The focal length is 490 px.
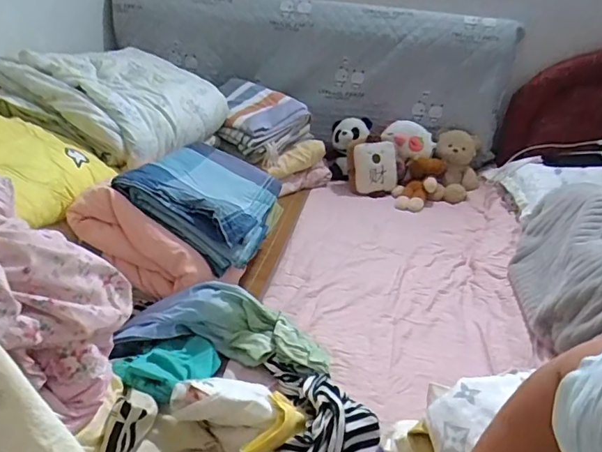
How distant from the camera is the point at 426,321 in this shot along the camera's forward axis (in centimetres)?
107.4

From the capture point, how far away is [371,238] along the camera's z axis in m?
1.37

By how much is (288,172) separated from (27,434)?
123.2cm

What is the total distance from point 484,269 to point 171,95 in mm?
944

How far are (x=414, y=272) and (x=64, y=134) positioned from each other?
89.5 cm

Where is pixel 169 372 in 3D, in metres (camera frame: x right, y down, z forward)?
(-0.199, 0.222, 0.742)

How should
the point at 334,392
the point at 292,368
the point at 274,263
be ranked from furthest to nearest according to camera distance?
the point at 274,263, the point at 292,368, the point at 334,392

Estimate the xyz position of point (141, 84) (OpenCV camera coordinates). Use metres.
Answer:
(-0.424, -0.375, 1.302)

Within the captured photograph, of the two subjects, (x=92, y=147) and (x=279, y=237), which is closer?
(x=92, y=147)

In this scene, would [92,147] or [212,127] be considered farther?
[212,127]

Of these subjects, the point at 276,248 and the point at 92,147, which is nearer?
the point at 92,147

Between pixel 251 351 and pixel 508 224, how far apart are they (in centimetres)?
92.2

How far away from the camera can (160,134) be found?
1.19 meters

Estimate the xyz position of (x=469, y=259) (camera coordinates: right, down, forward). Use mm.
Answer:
(464, 91, 1345)

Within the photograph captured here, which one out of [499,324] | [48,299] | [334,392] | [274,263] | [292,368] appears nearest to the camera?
[48,299]

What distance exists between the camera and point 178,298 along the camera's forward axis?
88.0 cm

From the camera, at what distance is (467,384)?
0.55 meters

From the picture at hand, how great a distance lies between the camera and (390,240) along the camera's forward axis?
139.0 cm

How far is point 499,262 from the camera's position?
4.167 ft

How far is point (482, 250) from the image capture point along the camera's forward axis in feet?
4.44

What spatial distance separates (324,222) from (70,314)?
2.946 feet

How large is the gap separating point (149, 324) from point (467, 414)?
544mm

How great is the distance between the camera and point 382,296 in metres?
1.13
